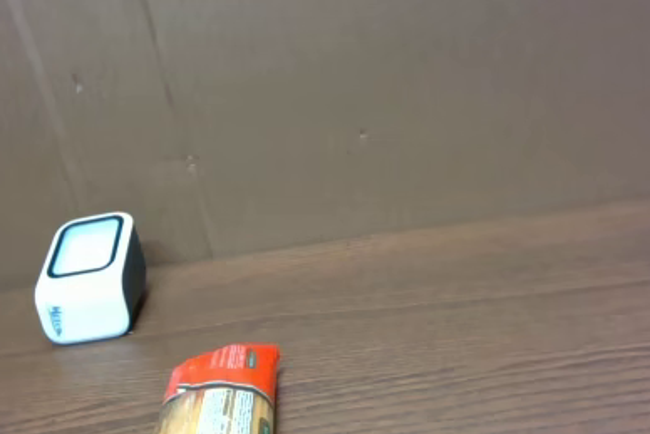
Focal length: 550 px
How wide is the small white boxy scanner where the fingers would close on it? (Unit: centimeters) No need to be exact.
about 10 centimetres
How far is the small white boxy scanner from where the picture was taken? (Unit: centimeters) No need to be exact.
about 52 centimetres
